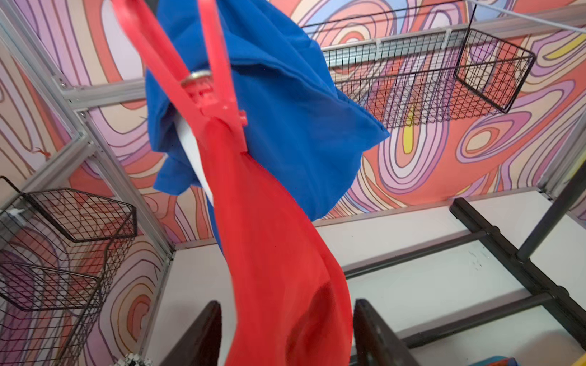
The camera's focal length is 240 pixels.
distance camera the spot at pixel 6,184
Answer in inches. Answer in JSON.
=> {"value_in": 14.2}
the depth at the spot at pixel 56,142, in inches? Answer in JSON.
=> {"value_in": 18.1}
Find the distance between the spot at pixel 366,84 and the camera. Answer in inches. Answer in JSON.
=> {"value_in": 21.6}
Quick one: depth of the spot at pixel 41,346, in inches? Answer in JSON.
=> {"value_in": 15.1}
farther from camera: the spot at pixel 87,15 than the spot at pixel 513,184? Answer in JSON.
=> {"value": false}
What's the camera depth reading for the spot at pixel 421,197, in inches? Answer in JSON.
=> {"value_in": 30.2}
